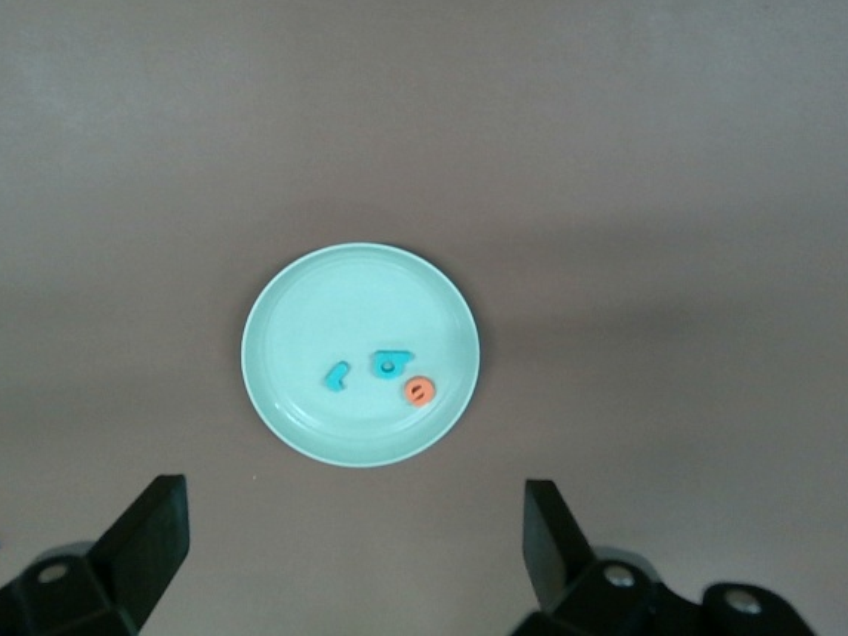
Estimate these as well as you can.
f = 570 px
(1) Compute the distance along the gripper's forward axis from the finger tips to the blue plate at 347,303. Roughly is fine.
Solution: 0.33 m
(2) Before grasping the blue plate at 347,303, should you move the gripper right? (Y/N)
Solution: N
